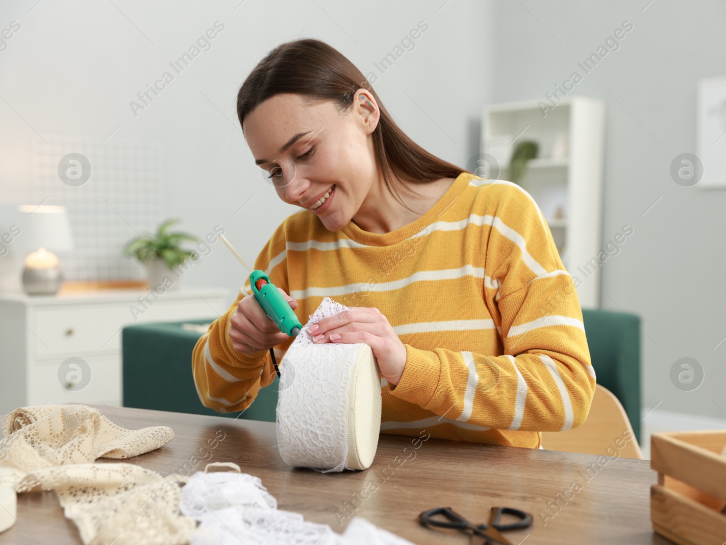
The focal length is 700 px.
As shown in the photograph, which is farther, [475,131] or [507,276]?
[475,131]

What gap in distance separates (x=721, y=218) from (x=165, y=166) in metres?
3.15

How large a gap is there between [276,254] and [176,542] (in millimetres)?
753

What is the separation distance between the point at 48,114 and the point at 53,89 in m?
0.13

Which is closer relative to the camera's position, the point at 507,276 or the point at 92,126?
the point at 507,276

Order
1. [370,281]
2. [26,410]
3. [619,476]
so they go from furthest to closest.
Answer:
[370,281] → [26,410] → [619,476]

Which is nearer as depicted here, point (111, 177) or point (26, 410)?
point (26, 410)

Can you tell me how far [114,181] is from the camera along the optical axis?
3.66 metres

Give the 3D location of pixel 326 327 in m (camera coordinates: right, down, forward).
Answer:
(-0.05, 0.07, 0.89)

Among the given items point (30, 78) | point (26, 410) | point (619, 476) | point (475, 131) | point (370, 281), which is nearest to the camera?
point (619, 476)

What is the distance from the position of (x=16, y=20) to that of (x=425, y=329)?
3.09 metres

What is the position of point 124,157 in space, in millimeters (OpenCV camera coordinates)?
(-1239, -598, 3684)

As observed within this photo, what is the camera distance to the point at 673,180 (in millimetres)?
4175

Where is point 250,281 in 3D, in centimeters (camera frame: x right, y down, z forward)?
(-17, 1, 106)

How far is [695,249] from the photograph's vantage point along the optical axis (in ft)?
13.4

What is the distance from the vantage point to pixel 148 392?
2.48 metres

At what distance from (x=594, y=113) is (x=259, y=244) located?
227cm

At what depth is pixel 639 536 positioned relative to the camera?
65 centimetres

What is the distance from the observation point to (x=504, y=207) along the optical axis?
3.74ft

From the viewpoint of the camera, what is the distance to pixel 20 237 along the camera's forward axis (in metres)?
3.21

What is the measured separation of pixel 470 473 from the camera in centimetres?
83

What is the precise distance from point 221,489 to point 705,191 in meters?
4.00

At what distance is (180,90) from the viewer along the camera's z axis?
3.87m
